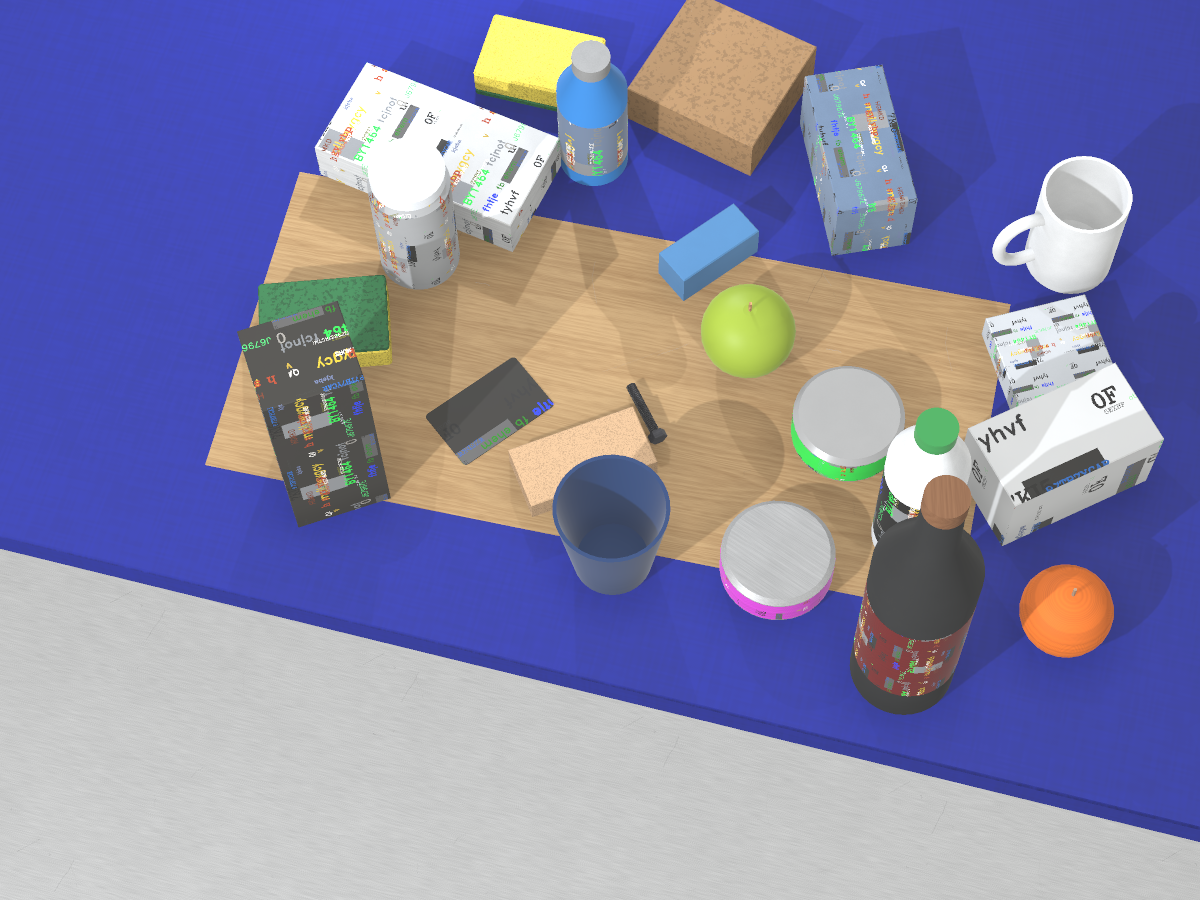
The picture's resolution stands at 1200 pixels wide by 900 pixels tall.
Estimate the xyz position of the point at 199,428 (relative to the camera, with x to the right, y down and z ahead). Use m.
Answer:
(-0.310, -0.017, 1.907)

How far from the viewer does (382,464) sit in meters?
1.822

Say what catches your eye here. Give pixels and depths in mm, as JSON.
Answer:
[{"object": "block", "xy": [708, 252], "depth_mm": 1928}, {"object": "can", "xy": [777, 560], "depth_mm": 1813}]

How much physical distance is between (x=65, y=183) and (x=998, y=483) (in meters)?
0.791

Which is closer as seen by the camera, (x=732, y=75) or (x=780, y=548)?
(x=780, y=548)

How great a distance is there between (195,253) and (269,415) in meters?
0.322

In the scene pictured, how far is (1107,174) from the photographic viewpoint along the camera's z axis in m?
1.897

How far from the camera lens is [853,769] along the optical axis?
2656 mm

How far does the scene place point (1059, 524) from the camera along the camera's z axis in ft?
6.106

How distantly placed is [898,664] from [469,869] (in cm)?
101.3

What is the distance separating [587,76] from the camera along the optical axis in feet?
6.160

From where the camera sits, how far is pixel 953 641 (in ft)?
5.519

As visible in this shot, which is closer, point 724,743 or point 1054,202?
point 1054,202

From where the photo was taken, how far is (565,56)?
2.015 meters

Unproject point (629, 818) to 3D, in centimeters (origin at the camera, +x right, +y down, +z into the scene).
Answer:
(3.2, 39.4, 263.7)

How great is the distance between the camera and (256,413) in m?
1.911

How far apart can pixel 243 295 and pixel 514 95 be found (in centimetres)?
27.9
